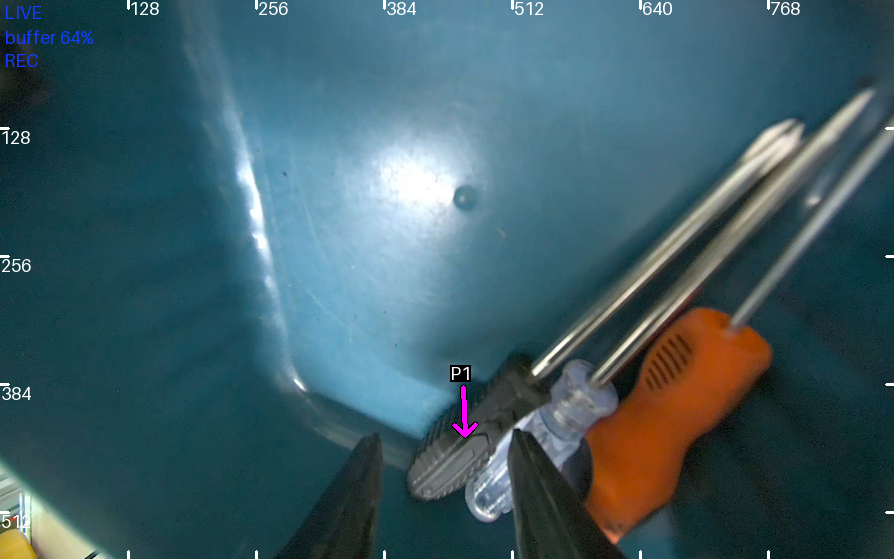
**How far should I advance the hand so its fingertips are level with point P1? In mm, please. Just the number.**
11

